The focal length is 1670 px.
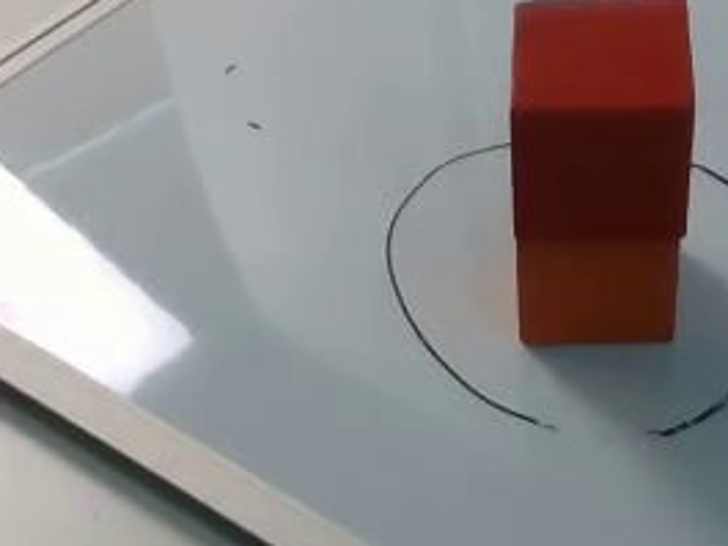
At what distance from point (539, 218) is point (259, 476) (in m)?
0.114

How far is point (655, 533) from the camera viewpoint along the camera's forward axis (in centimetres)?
46.8

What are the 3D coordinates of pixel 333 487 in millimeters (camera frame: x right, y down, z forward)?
(-9, 63, 495)

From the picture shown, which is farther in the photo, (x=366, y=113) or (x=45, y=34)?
(x=45, y=34)

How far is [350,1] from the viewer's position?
2.234 ft

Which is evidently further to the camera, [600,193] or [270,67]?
[270,67]

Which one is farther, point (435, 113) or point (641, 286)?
point (435, 113)

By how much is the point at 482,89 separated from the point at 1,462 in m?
0.226

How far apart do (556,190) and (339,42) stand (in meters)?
0.203

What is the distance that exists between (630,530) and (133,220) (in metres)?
0.219

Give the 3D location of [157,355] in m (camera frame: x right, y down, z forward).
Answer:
(-0.066, 0.027, 0.543)

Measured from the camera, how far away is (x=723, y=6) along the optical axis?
654 mm

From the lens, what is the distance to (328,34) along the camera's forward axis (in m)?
0.664

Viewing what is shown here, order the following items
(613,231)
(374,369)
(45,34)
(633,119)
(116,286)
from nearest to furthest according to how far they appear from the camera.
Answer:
(633,119) < (613,231) < (374,369) < (116,286) < (45,34)

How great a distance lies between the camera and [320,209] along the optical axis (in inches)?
23.09

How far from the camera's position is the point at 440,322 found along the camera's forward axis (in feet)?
1.769

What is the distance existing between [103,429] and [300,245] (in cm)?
9.8

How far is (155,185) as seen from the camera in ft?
1.989

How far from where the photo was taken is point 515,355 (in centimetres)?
52.5

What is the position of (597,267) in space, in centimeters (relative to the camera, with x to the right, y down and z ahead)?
(6.9, -0.2, 49.8)

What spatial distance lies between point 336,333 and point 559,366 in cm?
7.4

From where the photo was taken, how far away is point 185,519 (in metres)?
0.500

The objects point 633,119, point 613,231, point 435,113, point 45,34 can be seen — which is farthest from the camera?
point 45,34
